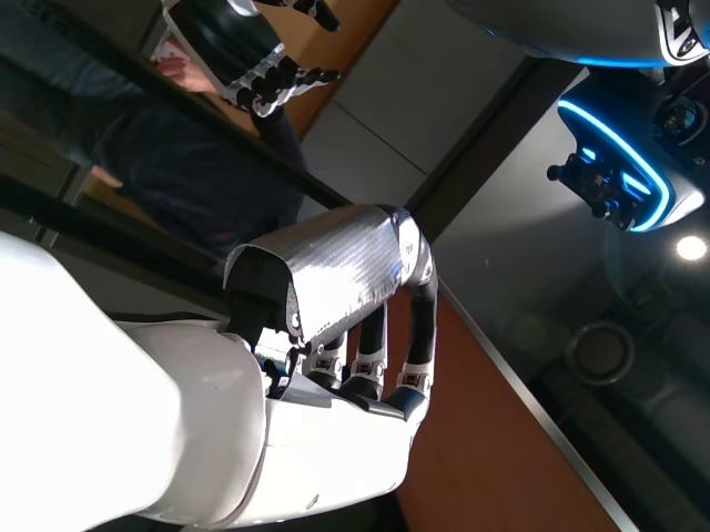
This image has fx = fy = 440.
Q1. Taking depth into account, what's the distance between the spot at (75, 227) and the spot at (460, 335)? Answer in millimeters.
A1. approx. 634 millimeters

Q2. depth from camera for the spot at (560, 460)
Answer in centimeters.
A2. approx. 41 centimeters

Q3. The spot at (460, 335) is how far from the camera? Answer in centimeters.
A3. approx. 61 centimeters

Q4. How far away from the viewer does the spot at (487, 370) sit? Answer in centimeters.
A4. approx. 54 centimeters

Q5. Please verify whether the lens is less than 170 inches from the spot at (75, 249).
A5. yes

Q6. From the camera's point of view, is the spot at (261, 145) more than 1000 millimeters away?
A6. no

